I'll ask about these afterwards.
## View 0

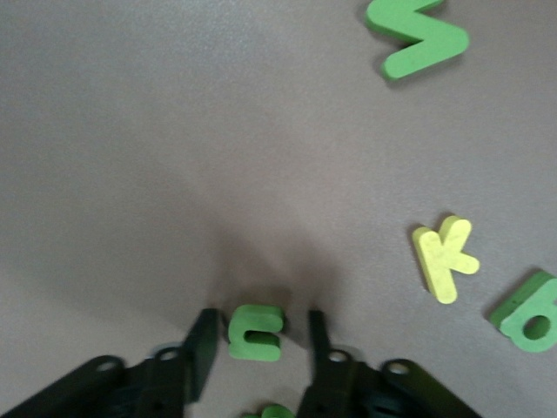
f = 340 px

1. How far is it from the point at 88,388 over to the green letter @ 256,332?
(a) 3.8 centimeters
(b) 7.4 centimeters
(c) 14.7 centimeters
b
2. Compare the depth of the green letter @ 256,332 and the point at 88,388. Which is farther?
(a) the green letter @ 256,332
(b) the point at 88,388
a
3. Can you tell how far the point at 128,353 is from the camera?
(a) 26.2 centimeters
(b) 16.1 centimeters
b
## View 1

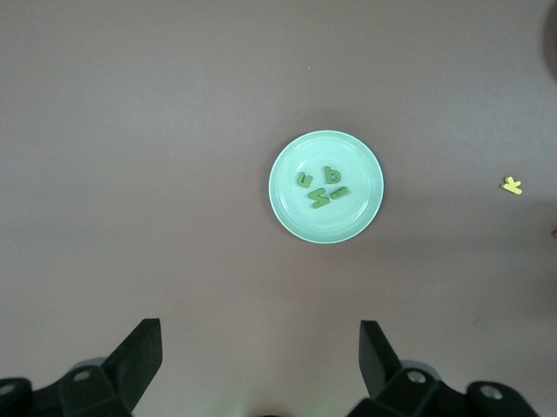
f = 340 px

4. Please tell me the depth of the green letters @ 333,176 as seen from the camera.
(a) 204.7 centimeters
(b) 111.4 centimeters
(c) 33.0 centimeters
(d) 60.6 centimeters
d
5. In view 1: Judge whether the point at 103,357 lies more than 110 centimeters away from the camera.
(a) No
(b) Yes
a
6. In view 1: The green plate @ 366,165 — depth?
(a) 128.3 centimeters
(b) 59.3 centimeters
b
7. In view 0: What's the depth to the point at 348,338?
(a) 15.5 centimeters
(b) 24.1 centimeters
a
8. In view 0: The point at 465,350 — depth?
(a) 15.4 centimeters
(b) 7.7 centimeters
a
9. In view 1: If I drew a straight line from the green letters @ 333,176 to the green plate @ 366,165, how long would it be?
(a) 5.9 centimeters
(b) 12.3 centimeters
a
